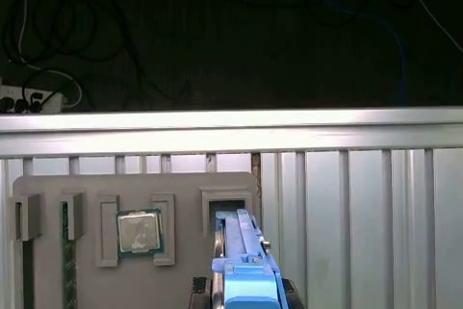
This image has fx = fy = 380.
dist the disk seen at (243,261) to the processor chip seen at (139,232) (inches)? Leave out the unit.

6.8

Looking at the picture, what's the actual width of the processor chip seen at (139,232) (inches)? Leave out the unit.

1.4

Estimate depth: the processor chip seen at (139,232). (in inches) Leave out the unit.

12.3

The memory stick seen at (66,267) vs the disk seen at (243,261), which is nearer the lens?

disk

